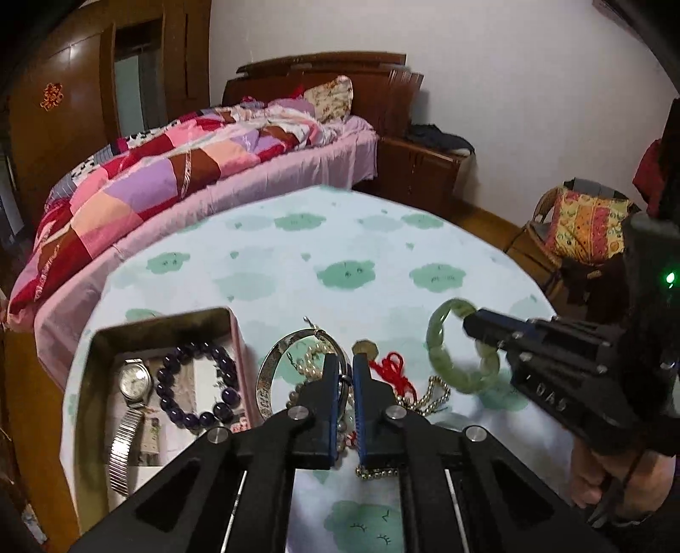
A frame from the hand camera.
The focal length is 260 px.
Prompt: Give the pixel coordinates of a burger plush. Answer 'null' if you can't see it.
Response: null

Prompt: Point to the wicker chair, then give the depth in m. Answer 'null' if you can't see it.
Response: 546,204, 0.860 m

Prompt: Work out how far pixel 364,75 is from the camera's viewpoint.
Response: 1.290 m

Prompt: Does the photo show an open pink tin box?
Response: yes

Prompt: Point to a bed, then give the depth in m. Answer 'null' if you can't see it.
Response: 170,170, 0.677 m

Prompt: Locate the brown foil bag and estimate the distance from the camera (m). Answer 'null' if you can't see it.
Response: null

